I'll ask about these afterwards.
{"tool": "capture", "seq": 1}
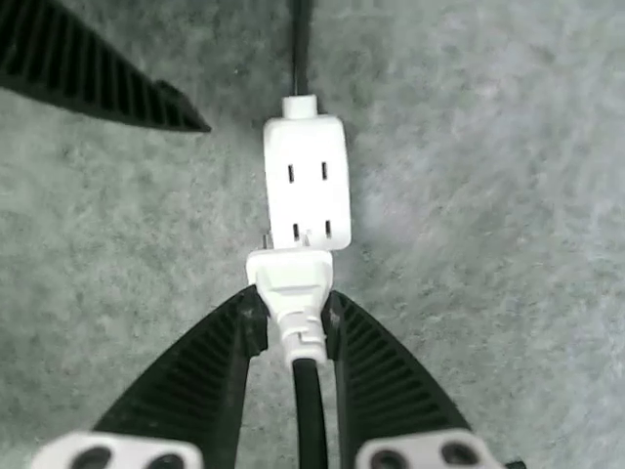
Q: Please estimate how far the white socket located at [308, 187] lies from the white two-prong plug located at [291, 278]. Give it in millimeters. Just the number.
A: 38
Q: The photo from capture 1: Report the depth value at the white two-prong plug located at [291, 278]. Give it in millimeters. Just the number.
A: 135
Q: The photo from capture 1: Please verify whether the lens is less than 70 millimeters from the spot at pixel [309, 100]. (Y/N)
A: N
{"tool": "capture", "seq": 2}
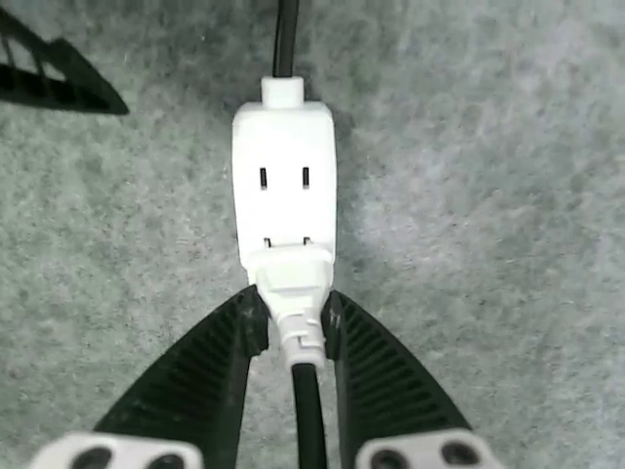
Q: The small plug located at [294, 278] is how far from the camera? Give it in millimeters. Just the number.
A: 130
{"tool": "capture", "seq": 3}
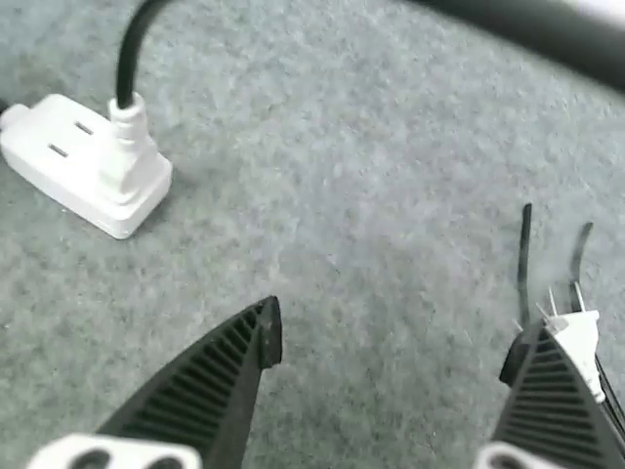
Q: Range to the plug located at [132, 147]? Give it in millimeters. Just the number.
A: 134
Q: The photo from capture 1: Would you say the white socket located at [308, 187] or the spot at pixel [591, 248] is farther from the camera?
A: spot at pixel [591, 248]
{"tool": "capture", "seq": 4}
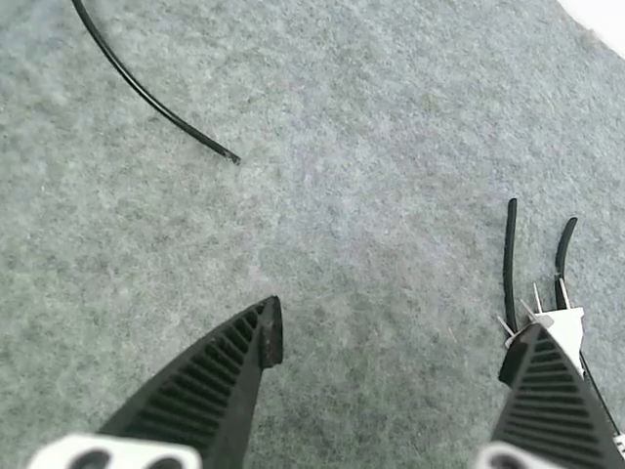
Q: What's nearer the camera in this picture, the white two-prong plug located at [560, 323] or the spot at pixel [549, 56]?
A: white two-prong plug located at [560, 323]
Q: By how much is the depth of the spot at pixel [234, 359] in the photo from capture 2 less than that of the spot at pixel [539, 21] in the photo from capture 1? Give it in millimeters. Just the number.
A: 61
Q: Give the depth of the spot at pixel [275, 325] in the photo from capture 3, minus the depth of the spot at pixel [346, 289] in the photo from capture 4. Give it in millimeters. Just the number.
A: -59
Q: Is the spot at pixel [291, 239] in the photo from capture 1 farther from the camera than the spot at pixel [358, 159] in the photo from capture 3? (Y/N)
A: N
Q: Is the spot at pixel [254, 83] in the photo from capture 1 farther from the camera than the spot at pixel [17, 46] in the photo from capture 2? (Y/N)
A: Y
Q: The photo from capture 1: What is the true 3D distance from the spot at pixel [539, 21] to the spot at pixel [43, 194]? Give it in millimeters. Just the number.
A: 200
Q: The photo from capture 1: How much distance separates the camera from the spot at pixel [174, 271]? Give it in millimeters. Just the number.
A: 189
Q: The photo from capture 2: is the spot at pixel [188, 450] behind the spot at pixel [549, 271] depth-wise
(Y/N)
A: N
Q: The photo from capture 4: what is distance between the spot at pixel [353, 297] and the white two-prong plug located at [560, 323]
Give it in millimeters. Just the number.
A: 102
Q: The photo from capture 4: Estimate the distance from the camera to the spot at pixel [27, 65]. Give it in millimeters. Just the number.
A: 167
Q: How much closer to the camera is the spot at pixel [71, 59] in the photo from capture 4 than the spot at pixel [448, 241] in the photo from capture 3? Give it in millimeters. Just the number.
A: 39
